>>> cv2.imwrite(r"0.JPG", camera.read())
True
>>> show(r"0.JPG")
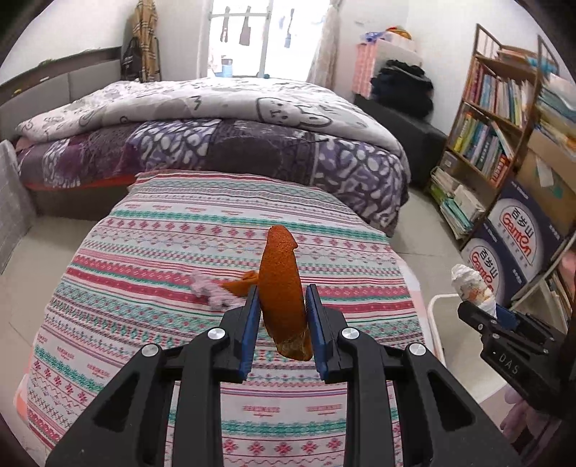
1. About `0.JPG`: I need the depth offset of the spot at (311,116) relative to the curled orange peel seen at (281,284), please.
Around 42.7 cm
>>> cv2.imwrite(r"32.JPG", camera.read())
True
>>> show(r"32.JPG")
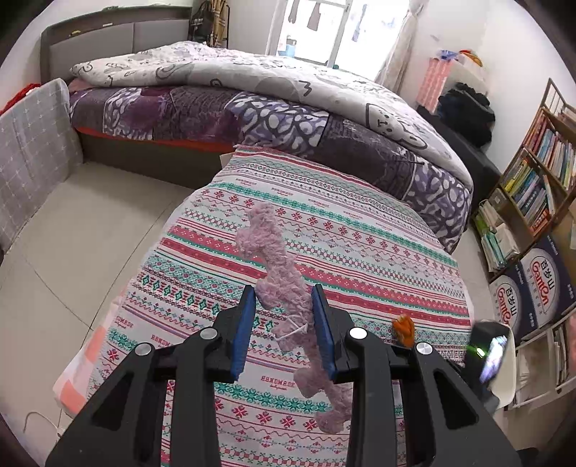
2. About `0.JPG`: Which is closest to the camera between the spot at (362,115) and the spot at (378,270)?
The spot at (378,270)
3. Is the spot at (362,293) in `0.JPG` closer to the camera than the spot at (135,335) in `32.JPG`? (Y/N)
N
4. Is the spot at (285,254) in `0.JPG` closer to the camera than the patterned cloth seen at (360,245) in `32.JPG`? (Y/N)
Y
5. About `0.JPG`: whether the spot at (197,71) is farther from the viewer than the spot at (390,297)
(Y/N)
Y
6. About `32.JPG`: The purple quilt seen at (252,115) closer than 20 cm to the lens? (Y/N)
N
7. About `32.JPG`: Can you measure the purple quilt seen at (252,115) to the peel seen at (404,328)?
Around 56.5 cm
